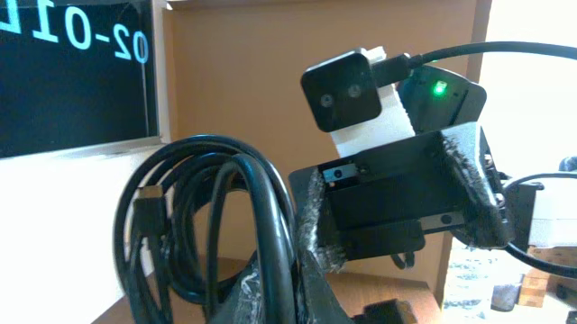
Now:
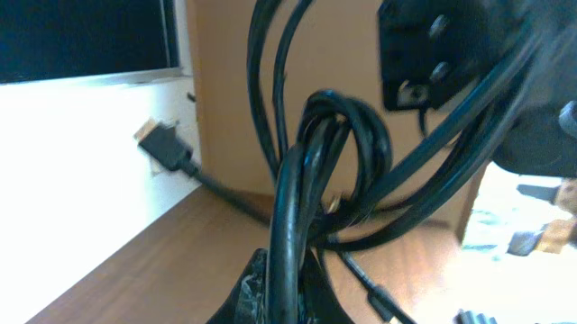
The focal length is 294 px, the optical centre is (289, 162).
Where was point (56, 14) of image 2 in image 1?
[40, 95]
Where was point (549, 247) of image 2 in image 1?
[530, 300]
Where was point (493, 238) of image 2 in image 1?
[475, 293]
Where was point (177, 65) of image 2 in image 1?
[155, 134]
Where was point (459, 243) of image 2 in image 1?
[439, 305]
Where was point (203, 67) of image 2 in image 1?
[181, 137]
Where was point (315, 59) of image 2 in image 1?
[288, 129]
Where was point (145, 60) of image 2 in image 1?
[124, 132]
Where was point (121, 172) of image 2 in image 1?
[90, 245]
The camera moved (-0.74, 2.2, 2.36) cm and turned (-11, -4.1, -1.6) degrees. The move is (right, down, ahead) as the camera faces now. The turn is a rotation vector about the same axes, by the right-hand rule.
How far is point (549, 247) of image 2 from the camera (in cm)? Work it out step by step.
Match in image 1: (530, 300)
Lens distortion: small
With the camera's turn undone = (530, 300) rotated by (11, 4.1, 1.6) degrees = (545, 249)
Parallax in x = 545 - 549 = -4 px, too small to triangulate
Depth ≈ 200.3 cm
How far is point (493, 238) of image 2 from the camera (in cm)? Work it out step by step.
Match in image 1: (475, 293)
Lens distortion: small
With the camera's turn undone = (475, 293) rotated by (11, 4.1, 1.6) degrees = (489, 240)
Parallax in x = 489 - 493 = -4 px, too small to triangulate
Depth ≈ 191.2 cm
